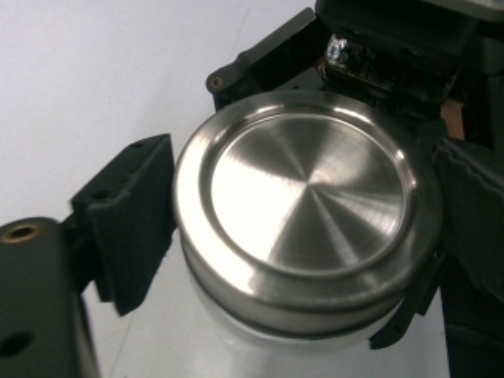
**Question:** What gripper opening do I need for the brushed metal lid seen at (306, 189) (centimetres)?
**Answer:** 7 cm

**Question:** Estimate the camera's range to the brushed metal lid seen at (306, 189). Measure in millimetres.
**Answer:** 96 mm

